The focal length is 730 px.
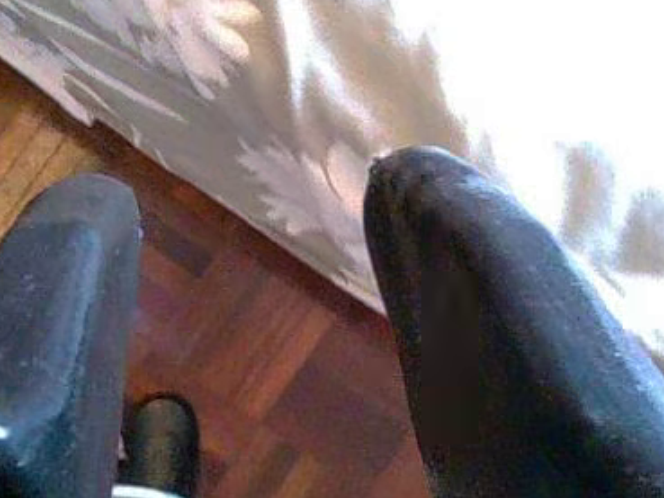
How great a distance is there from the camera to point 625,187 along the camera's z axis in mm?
271

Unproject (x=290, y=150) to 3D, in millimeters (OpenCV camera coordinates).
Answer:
(-20, -45, 332)

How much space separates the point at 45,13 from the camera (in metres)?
0.354

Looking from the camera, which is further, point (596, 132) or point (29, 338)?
point (596, 132)

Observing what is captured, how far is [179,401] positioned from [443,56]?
0.475 meters

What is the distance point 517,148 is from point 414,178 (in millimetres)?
192

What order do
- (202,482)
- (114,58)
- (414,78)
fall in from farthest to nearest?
1. (202,482)
2. (114,58)
3. (414,78)

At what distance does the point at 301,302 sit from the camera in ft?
2.217

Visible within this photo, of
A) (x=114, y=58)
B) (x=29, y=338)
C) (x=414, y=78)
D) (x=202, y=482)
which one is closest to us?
(x=29, y=338)

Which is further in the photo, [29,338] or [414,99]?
[414,99]

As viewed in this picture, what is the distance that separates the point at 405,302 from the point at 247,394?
0.595 meters

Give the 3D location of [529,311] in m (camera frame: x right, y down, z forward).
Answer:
(0.017, 0.006, 0.064)

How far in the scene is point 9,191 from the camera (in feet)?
2.047

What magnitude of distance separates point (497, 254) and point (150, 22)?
0.863 feet

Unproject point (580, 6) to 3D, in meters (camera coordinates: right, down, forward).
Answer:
(0.082, -0.082, 0.258)

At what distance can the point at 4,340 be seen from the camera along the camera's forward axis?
0.057 m

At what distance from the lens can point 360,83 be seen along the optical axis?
0.272 m

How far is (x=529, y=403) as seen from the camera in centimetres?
6.2

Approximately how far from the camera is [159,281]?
0.651m

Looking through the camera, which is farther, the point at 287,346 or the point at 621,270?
the point at 287,346

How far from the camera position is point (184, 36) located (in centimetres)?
29.3

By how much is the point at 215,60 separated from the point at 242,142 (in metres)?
0.070

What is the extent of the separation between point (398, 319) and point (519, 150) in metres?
0.189
